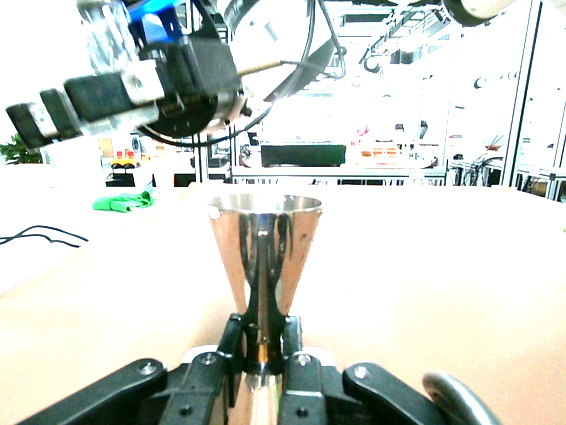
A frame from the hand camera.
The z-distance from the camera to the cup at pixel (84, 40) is 8.4 inches.
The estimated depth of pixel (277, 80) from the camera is 12.6 inches.
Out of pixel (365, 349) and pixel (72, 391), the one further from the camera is pixel (365, 349).
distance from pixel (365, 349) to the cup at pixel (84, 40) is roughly 13.7 inches
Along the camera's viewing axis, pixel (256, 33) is 11.9 inches out.
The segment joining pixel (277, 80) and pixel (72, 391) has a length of 12.9 inches.
